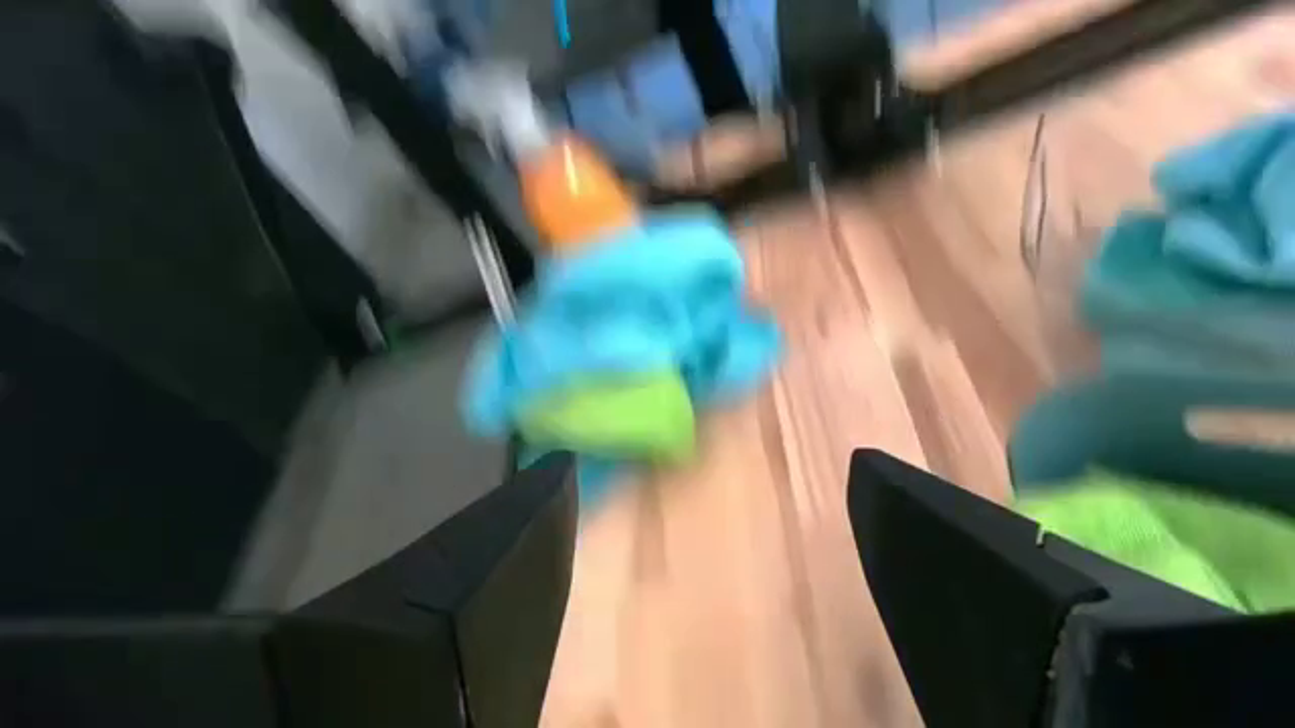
### Measured side to side, is the lime green microfiber towel @ 618,415 larger than 4.4 centimetres?
yes

### Based on this photo, what's the distance between the lime green microfiber towel @ 618,415 and the turquoise towel @ 636,310?
8.1 centimetres

